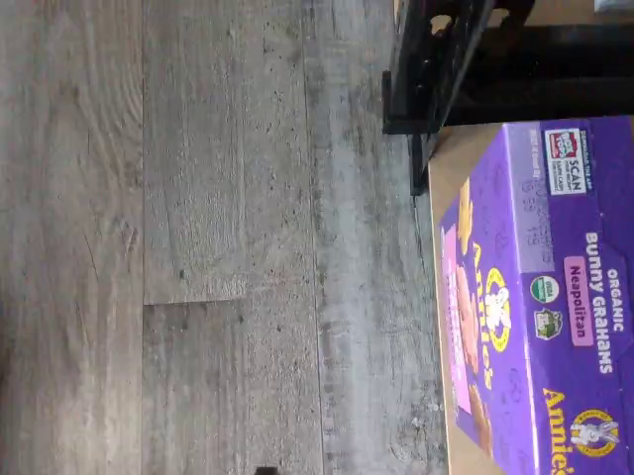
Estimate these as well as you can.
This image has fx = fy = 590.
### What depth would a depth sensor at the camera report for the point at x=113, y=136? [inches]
20.1 in

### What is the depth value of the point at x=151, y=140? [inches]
20.1 in

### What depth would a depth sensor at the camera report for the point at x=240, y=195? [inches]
19.7 in

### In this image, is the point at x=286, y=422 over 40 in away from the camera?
no

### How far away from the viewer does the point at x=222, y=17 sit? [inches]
21.0 in

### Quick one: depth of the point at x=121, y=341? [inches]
19.1 in

